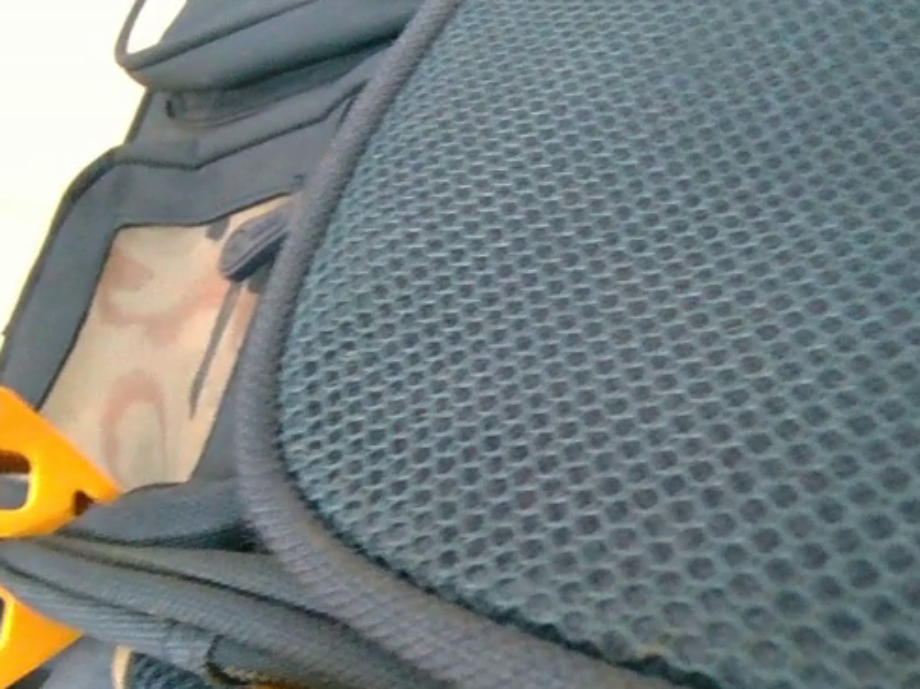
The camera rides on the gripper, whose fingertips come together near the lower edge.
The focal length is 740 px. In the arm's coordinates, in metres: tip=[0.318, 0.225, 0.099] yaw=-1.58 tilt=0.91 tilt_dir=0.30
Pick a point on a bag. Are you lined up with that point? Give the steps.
Bag: at (681, 459)
Going straight down, the gripper lands at: (538, 684)
Offset right in the picture ~ 0.026 m
Offset up in the picture ~ 0.017 m
Picture right, in the arm's axes = (cos(yaw), sin(yaw)) = (cos(-1.58), sin(-1.58)) = (-0.009, -1.000)
Picture up, in the arm's axes = (-sin(yaw), cos(yaw)) = (1.000, -0.009)
Move = offset right * picture right + offset up * picture up = 0.026 * (-0.009, -1.000) + 0.017 * (1.000, -0.009) = (0.017, -0.026) m
Target = tip + move = (0.318, 0.225) + (0.017, -0.026) = (0.335, 0.199) m
Length of the move = sqrt(0.017**2 + (-0.026)**2) = 0.031 m
Lined up (within 0.02 m)? 0.031 >= 0.02, so no
